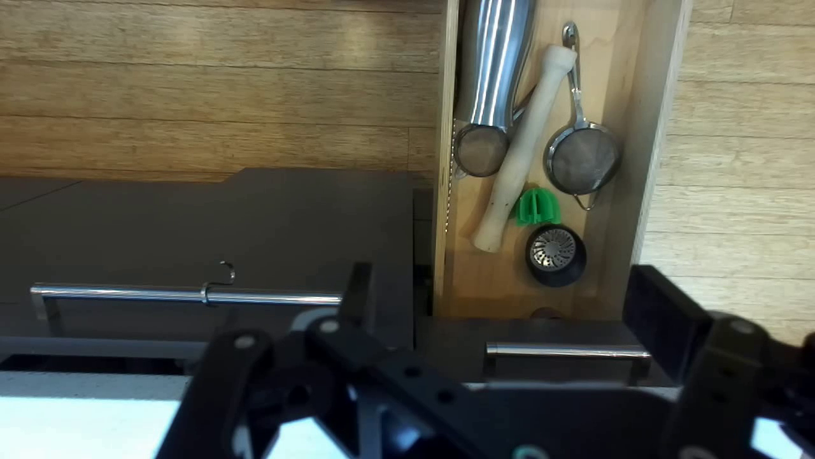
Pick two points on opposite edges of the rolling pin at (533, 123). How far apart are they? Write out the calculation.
Real size ≈ 27.6 cm
Endpoints: (484, 251), (563, 47)
Size in the image = √((563 − 484)² + (251 − 47)²) = 219 px
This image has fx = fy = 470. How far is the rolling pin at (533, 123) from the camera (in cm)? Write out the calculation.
Depth = focal length × real size ÷ size in the image = 470 × 27.6 ÷ 219 = 59.2 cm
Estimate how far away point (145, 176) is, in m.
1.29
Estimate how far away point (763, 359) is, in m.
0.10
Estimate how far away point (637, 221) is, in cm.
59.1
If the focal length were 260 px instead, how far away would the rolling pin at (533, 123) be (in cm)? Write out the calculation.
Depth = focal length × real size ÷ size in the image = 260 × 27.6 ÷ 219 = 32.8 cm
